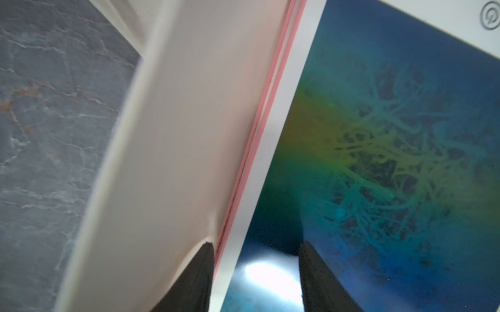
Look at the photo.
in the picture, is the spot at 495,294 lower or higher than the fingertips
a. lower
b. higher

a. lower

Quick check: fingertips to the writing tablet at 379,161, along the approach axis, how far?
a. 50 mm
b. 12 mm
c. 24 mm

c. 24 mm

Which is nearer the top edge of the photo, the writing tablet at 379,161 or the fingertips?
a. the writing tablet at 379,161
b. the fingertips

a. the writing tablet at 379,161

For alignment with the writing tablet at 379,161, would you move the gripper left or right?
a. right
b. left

a. right

